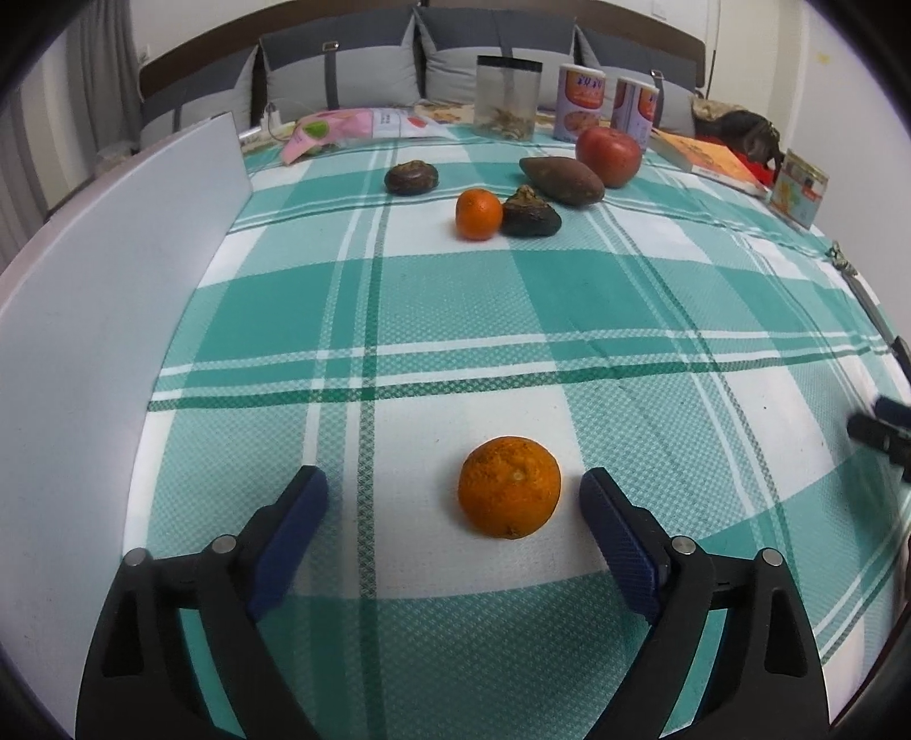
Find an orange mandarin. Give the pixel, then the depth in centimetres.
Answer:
(509, 484), 9.6 cm
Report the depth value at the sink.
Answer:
Sink not visible.
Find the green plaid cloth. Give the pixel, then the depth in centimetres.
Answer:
(569, 295), 17.6 cm
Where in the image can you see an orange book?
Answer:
(708, 158)
